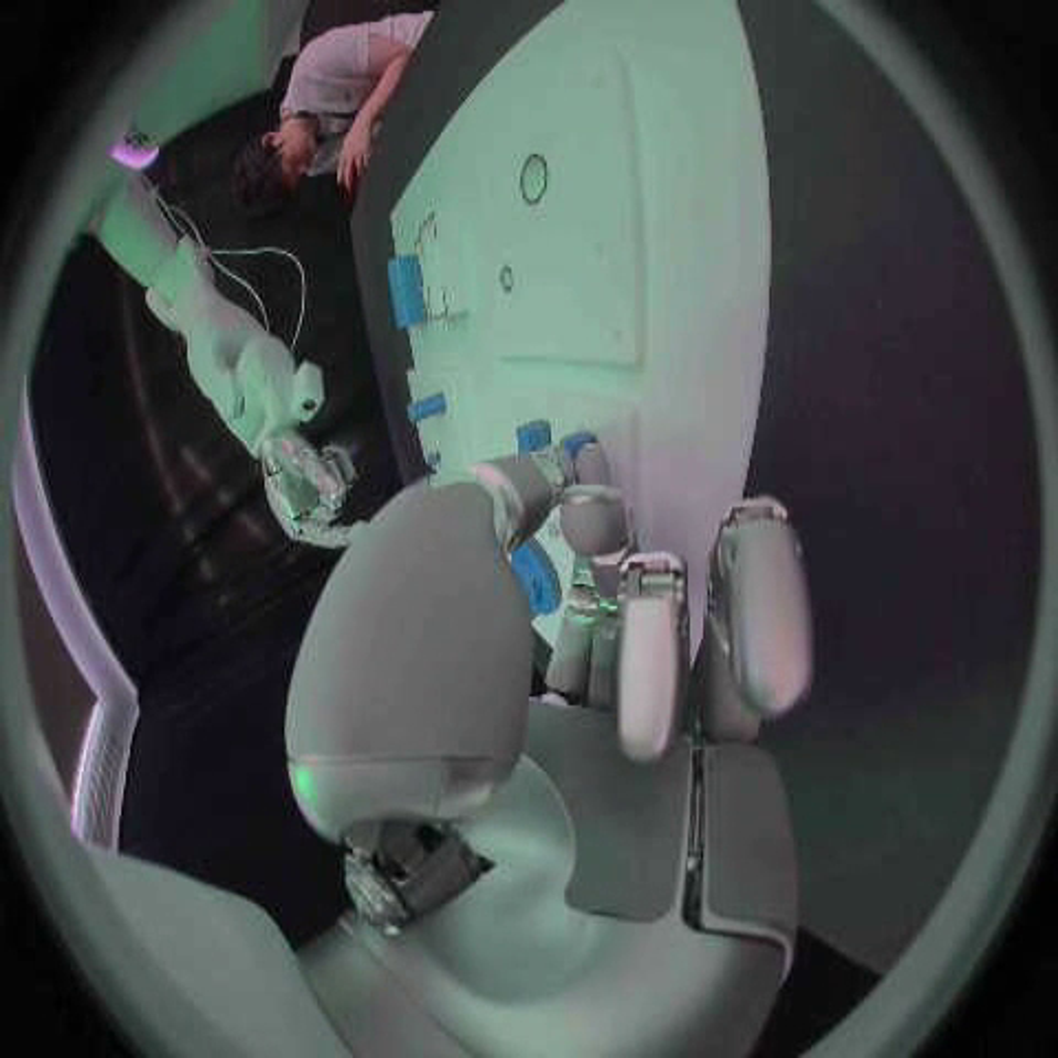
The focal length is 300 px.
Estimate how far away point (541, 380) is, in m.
0.17
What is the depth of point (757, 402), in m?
0.09
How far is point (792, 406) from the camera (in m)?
0.08
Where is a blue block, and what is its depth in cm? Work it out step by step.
Location: (406, 274)
Edges: (403, 256), (409, 324)
Apparent span = √((409 − 403)² + (324 − 256)²) = 68 px
Real span ≈ 5.8 cm
Distance from the camera = focal length × real span / apparent span = 300 × 5.8 / 68 = 25.6 cm
